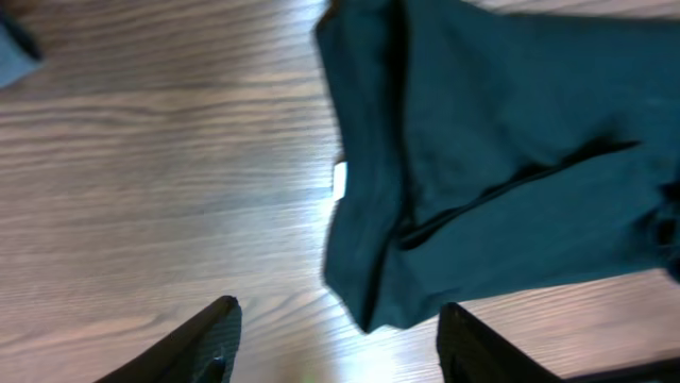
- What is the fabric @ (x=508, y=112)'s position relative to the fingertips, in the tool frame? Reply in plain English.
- 99 millimeters right, 25 millimeters up and 132 millimeters forward in the gripper frame.
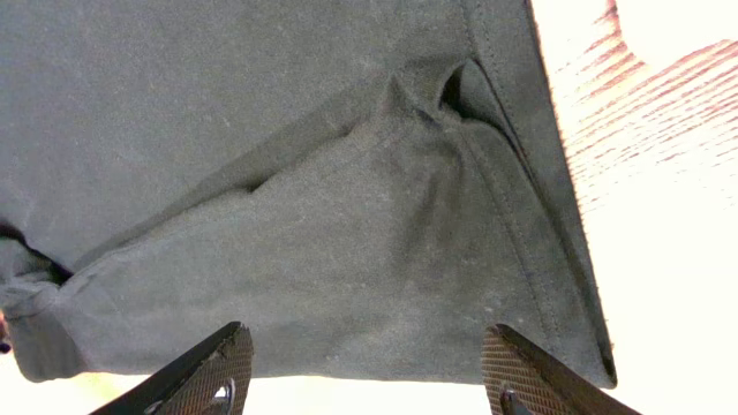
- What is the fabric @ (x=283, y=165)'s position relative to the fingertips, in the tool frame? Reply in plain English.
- 41 millimeters left, 13 millimeters up and 103 millimeters forward in the gripper frame.
